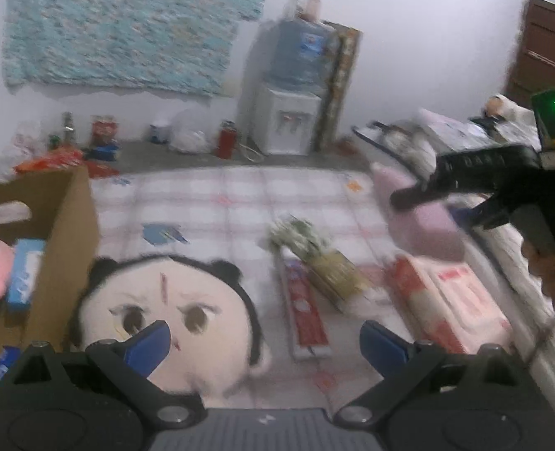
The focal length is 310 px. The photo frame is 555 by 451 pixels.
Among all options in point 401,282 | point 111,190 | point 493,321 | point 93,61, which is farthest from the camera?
point 93,61

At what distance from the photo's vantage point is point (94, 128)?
1427 millimetres

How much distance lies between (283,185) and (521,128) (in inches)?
24.93

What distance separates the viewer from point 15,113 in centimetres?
116.4

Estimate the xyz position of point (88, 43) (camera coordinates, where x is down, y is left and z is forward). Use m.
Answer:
(-0.923, 0.905, 1.151)

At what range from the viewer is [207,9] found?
1.275 meters

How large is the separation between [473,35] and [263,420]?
8.366 feet

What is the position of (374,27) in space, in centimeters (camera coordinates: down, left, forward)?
(-115.8, -56.5, 149.8)

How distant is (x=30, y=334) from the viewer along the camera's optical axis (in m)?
0.174

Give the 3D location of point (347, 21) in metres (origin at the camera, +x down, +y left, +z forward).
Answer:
(-1.137, -0.393, 1.451)

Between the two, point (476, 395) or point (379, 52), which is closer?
point (476, 395)

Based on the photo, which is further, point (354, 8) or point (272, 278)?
point (354, 8)

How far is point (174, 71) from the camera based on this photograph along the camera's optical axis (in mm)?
1417

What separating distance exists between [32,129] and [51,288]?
56.29 inches

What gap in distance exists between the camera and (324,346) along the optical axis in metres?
0.315

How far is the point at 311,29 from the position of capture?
1301 millimetres

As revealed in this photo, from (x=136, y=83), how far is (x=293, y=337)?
1548 mm

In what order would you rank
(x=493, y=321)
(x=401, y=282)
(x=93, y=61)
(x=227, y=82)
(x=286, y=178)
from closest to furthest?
(x=493, y=321), (x=401, y=282), (x=286, y=178), (x=93, y=61), (x=227, y=82)

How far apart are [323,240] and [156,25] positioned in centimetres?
145.9

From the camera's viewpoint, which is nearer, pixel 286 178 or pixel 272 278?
pixel 272 278

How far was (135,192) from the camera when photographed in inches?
19.15

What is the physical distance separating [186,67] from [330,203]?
51.39 inches

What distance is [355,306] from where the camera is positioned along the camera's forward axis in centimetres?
37.5
